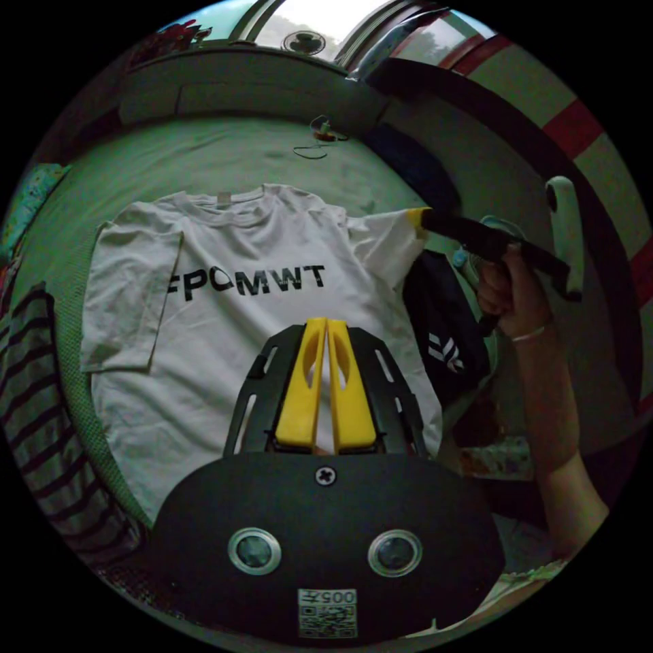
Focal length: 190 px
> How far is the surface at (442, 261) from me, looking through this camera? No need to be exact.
The surface at (442, 261) sits about 480 millimeters away.
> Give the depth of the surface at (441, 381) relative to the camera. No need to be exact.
435 millimeters from the camera.
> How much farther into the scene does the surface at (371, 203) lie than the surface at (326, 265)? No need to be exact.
About 235 millimeters further away.
